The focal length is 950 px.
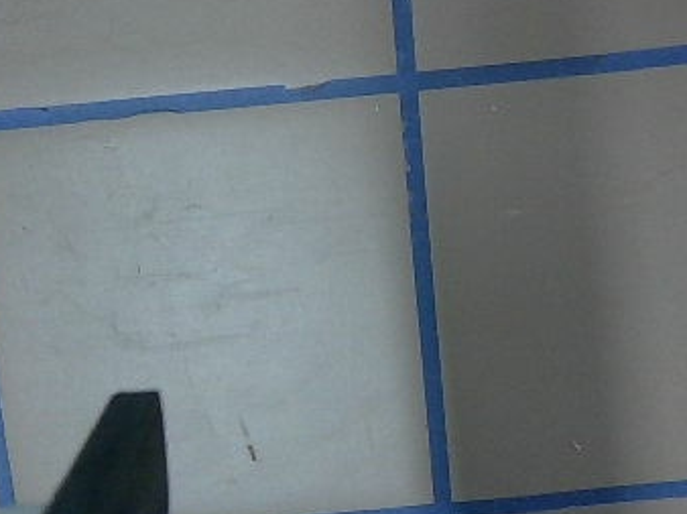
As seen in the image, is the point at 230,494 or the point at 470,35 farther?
the point at 230,494

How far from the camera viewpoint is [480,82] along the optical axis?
0.482m

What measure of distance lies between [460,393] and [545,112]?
0.517ft

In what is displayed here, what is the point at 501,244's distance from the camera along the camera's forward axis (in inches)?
19.73

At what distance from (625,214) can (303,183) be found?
170 millimetres

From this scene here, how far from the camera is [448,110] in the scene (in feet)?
1.593

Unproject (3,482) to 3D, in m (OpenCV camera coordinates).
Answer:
(-0.186, 0.122, 0.539)

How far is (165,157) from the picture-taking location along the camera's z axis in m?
0.495

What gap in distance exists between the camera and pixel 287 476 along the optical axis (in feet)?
1.752

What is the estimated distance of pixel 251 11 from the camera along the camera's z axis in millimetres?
477

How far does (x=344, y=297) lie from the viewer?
20.07 inches

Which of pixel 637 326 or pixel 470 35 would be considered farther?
pixel 637 326

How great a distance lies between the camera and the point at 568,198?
494 mm

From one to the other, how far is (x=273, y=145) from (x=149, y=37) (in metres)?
0.083

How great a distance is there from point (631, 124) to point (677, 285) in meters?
0.091

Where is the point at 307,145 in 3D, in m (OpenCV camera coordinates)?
(-0.018, -0.058, 0.492)

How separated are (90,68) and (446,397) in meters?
0.255

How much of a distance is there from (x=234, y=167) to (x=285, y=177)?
0.088 ft

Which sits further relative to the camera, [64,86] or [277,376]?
[277,376]

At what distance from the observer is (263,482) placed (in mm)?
535

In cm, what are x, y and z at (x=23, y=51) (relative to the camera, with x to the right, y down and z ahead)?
(-16.3, -10.5, 48.4)
